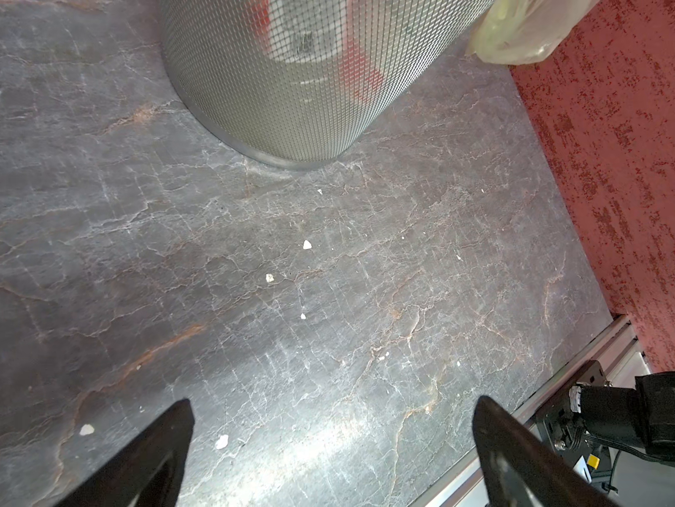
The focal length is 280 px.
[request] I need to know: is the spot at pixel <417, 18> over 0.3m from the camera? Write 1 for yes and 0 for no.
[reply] 0
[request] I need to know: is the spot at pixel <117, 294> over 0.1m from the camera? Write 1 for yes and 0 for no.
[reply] 1
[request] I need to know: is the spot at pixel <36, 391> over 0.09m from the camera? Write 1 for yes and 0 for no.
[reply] 1
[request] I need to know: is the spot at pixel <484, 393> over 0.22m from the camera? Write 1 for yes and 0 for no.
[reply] 1
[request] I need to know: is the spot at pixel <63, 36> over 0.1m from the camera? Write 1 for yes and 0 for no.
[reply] 1
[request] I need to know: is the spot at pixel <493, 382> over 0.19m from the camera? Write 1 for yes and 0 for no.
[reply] 1
